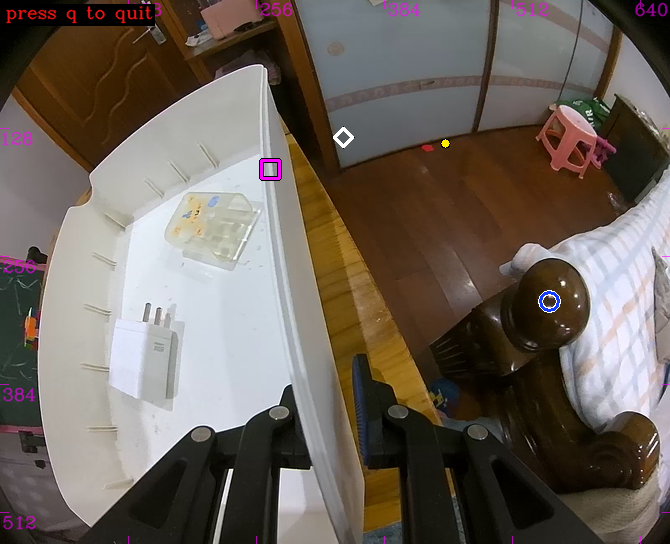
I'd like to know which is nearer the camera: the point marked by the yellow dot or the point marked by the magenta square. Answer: The point marked by the magenta square is nearer.
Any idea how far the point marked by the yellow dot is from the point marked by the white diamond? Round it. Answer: About 51 cm.
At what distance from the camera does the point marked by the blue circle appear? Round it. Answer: 22 cm from the camera.
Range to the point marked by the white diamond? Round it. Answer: Approximately 85 cm.
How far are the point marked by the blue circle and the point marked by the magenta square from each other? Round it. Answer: I get 30 cm.
